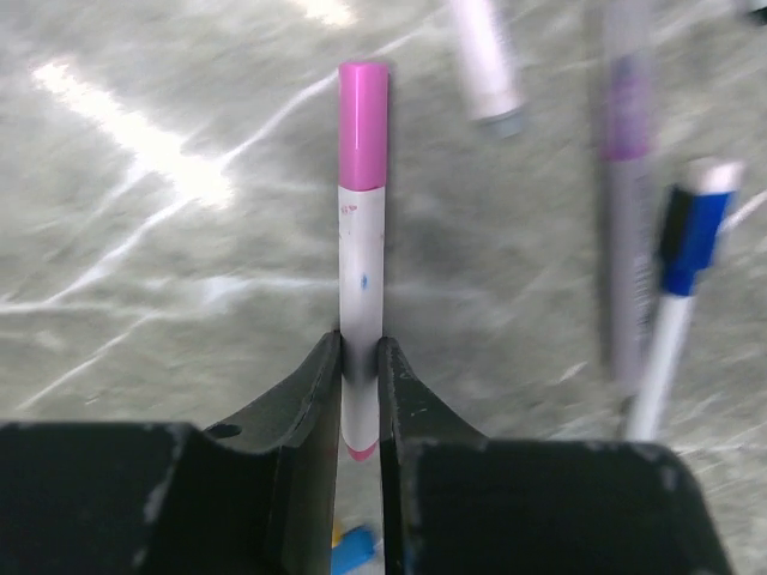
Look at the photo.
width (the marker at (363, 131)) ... 1.2 centimeters
